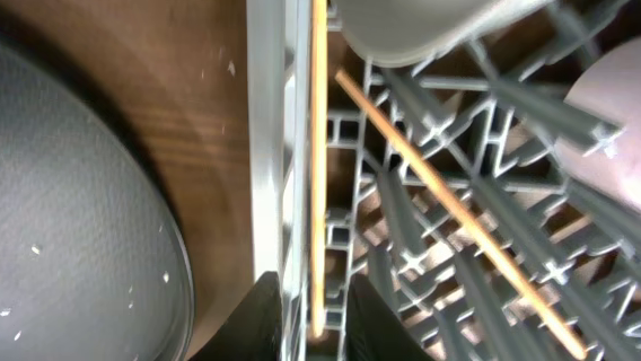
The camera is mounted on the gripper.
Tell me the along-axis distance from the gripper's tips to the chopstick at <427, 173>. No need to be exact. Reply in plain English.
The forward offset of the chopstick at <427, 173> from the gripper's fingertips along the approach axis is 10 cm.
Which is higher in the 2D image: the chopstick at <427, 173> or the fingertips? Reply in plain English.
The chopstick at <427, 173> is higher in the 2D image.
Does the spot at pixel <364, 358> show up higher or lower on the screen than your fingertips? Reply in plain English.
The spot at pixel <364, 358> is lower in the image.
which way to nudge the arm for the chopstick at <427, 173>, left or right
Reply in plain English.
Relative to my fingers, the chopstick at <427, 173> is on my right.
